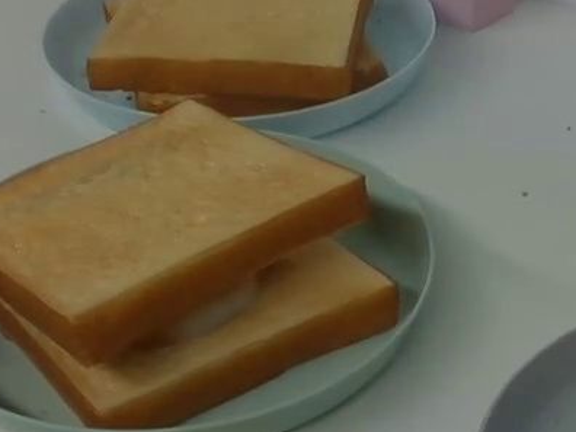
What's the depth of the bottom toast @ 236,345 in this frame? Report lengths in inches. Round it.
Answer: about 18 inches
Please tell me the depth of the top toast @ 143,214 as seen from the camera. Report lengths in inches. Round it.
Answer: about 19 inches
What's the spatial distance between the spot at pixel 298,346 and the spot at pixel 521,354? Report lengths in inches. Round it.
Answer: about 3 inches
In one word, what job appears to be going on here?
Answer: Sandwich-making
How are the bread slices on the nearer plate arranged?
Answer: They are stacked one on top of the other, slightly askew.
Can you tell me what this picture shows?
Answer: Slices of toasted bread are stacked on two pale round plates on a white surface, with parts of a pink object and a grey object at the edges.
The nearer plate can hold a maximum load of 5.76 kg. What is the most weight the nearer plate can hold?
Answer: 5.76 kg
